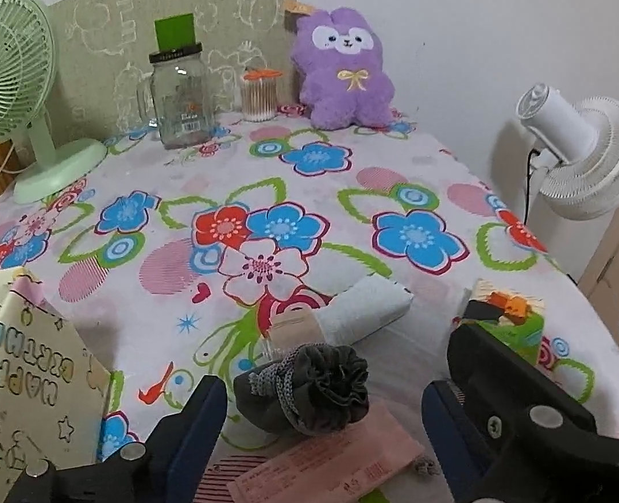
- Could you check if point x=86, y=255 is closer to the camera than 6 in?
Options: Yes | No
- No
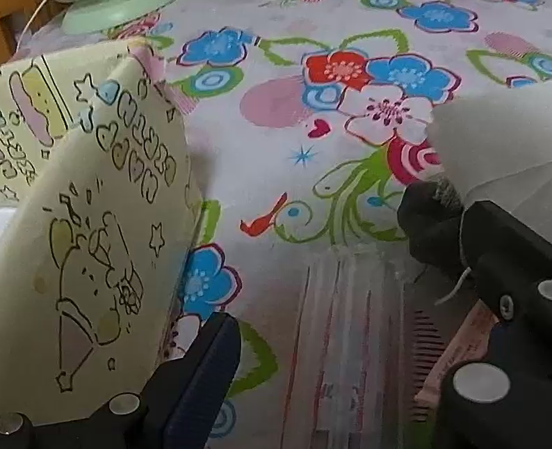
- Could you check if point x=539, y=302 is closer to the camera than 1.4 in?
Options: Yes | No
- No
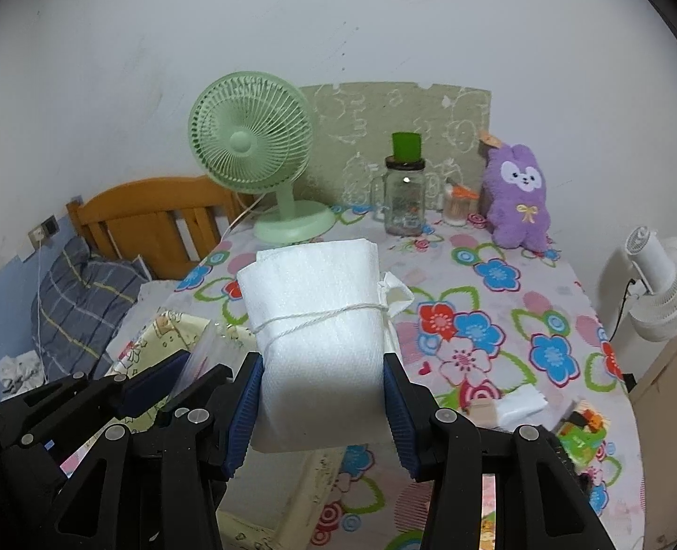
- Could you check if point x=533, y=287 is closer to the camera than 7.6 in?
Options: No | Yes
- No
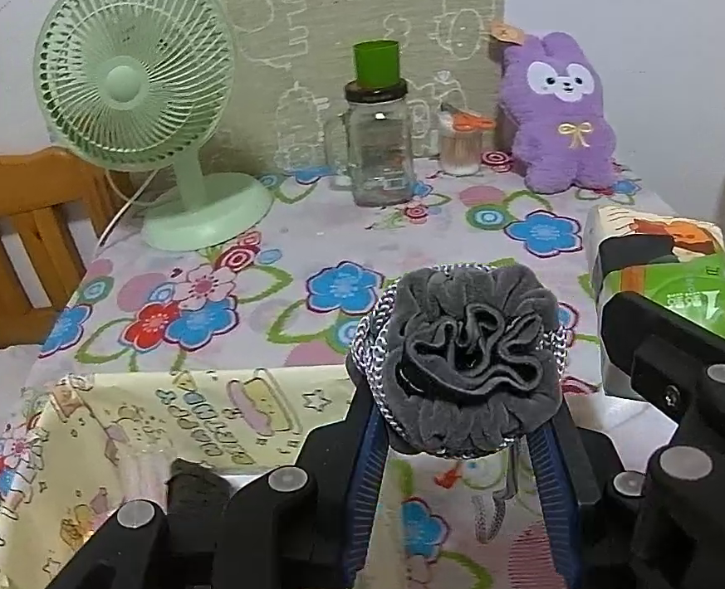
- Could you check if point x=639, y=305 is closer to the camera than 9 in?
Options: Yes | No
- Yes
